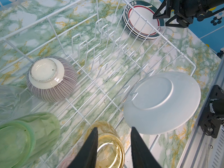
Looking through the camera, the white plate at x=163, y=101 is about 0.18 meters away.
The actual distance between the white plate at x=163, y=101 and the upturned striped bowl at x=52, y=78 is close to 0.23 meters.
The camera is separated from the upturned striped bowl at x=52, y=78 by 0.20 meters.
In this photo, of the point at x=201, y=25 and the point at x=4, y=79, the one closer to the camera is the point at x=4, y=79.
